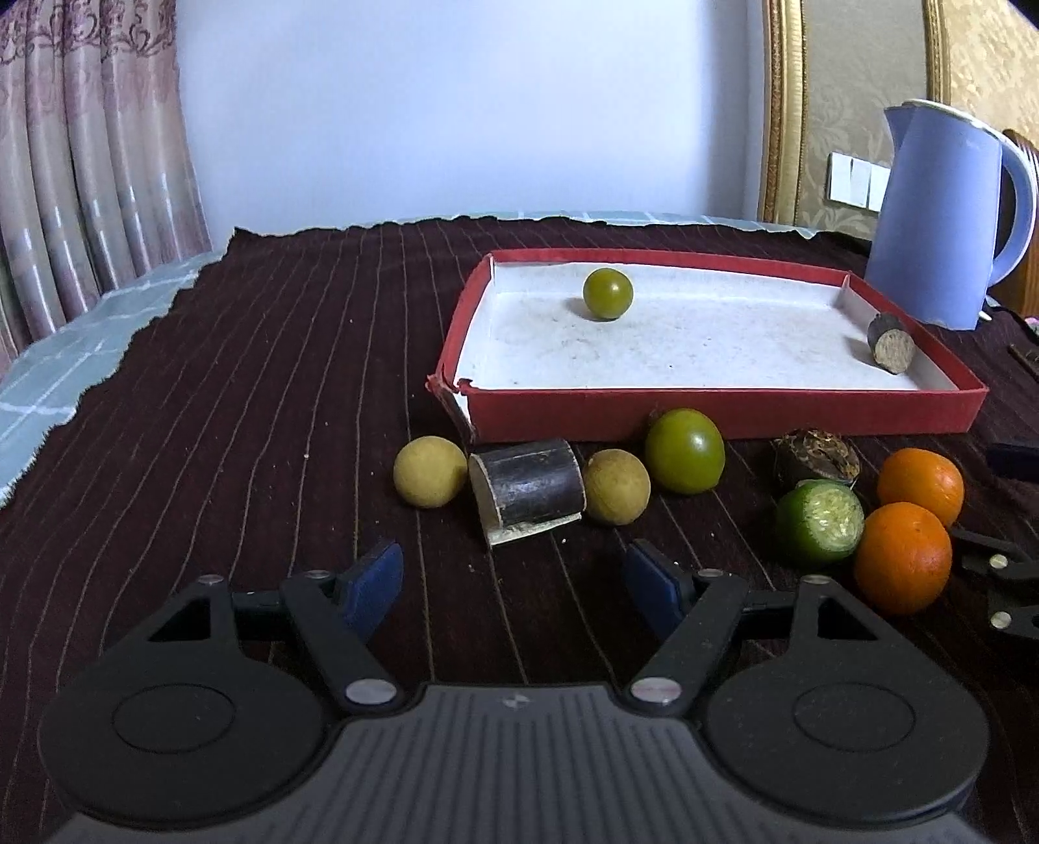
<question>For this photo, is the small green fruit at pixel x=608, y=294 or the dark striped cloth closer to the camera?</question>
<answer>the dark striped cloth</answer>
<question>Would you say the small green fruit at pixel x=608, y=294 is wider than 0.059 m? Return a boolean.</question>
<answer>false</answer>
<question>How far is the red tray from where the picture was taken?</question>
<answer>0.193 m</answer>
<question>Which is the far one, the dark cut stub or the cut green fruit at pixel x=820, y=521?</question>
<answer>the dark cut stub</answer>
